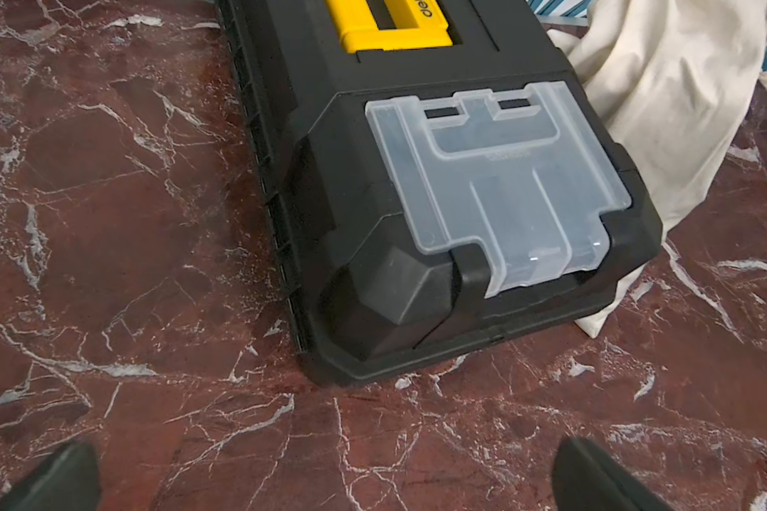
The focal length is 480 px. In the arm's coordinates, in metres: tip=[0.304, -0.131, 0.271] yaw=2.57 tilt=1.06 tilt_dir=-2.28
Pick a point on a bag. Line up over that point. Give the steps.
Bag: pixel (676, 60)
Where the gripper would land: (228, 502)
Gap right in the image ≈ 0.220 m
Gap up in the image ≈ 0.201 m
Image right, in the arm's axes = (cos(yaw), sin(yaw)) = (cos(2.57), sin(2.57)) = (-0.841, 0.541)
Image up, in the arm's axes = (-sin(yaw), cos(yaw)) = (-0.541, -0.841)
Move = gap right × image right + gap up × image up = 0.220 × (-0.841, 0.541) + 0.201 × (-0.541, -0.841) = (-0.294, -0.050) m
Goal = tip + move = (0.304, -0.131) + (-0.294, -0.050) = (0.010, -0.181) m
Distance to move = √((-0.294)² + (-0.050)²) = 0.298 m
Already lined up (within 0.02 m)? 0.298 ≥ 0.02, so no
